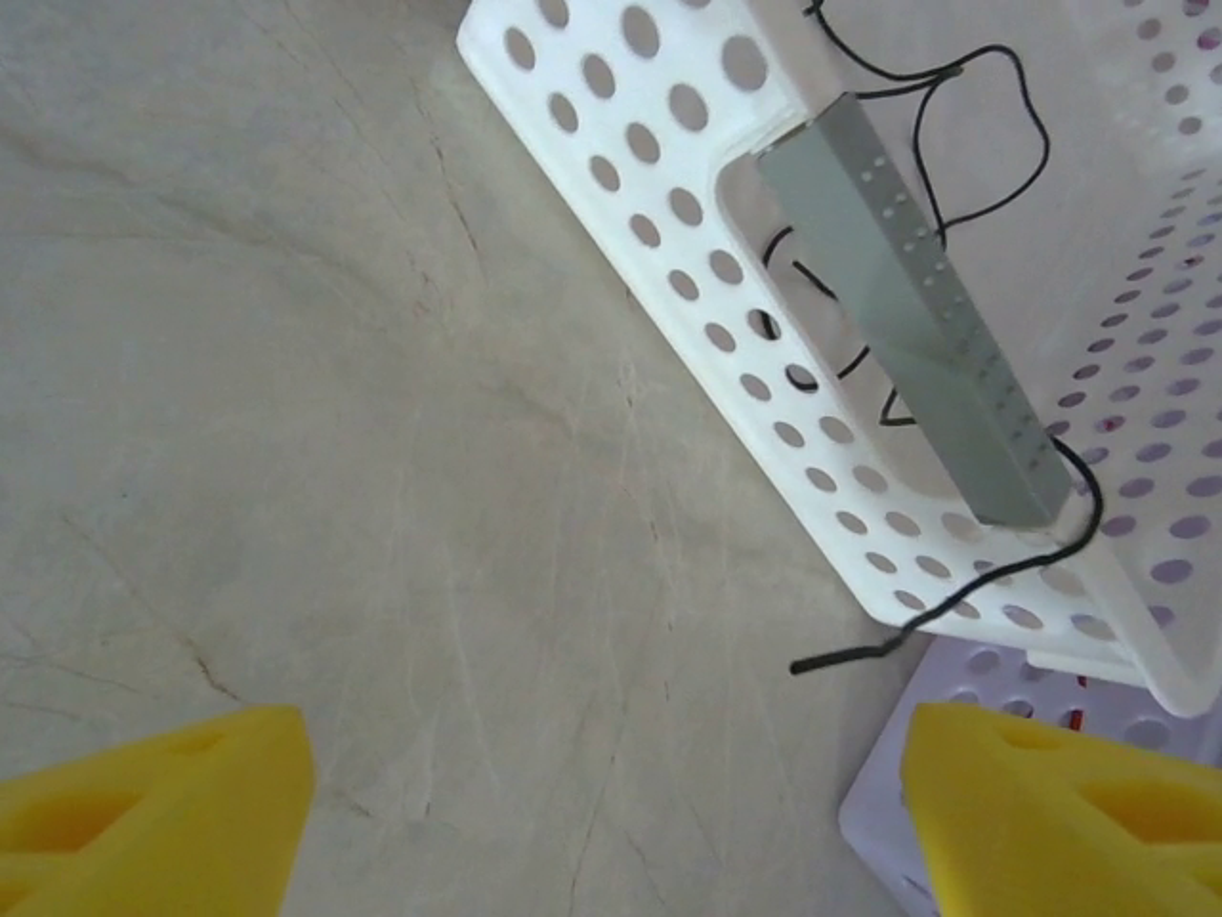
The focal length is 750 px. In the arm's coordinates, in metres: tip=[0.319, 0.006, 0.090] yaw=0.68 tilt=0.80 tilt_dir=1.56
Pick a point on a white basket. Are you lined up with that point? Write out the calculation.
White basket: at (646, 104)
Going straight down, the gripper lands at: (411, 675)
Error right in the picture ≈ 0.022 m
Error up in the picture ≈ 0.104 m
Picture right, in the arm's axes = (cos(yaw), sin(yaw)) = (cos(0.68), sin(0.68)) = (0.778, 0.629)
Picture up, in the arm's axes = (-sin(yaw), cos(yaw)) = (-0.629, 0.778)
Move = error right × picture right + error up × picture up = 0.022 × (0.778, 0.629) + 0.104 × (-0.629, 0.778) = (-0.048, 0.095) m
New position = tip + move = (0.319, 0.006) + (-0.048, 0.095) = (0.271, 0.101) m
Distance to move = √((-0.048)² + 0.095²) = 0.106 m
Lined up (within 0.02 m)? 0.106 ≥ 0.02, so no
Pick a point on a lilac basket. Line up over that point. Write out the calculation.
Lilac basket: at (974, 673)
Going straight down, the gripper lands at: (411, 675)
Error right in the picture ≈ 0.150 m
Error up in the picture ≈ -0.010 m
Picture right, in the arm's axes = (cos(yaw), sin(yaw)) = (cos(0.68), sin(0.68)) = (0.778, 0.629)
Picture up, in the arm's axes = (-sin(yaw), cos(yaw)) = (-0.629, 0.778)
Move = error right × picture right + error up × picture up = 0.150 × (0.778, 0.629) + (-0.010) × (-0.629, 0.778) = (0.123, 0.087) m
New position = tip + move = (0.319, 0.006) + (0.123, 0.087) = (0.442, 0.093) m
Distance to move = √(0.123² + 0.087²) = 0.151 m
Lined up to begin with (within 0.02 m)? 0.151 ≥ 0.02, so no
